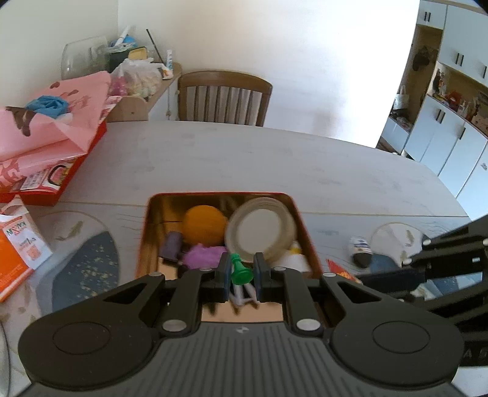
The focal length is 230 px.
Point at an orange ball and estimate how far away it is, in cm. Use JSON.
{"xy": [204, 223], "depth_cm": 25.0}
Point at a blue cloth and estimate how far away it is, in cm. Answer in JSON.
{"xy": [56, 109], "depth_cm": 25.0}
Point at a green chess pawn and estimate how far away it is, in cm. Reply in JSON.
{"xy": [243, 274], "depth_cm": 13.2}
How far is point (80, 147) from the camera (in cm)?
22.4
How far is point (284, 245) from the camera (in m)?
0.22
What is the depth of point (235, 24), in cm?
83.3
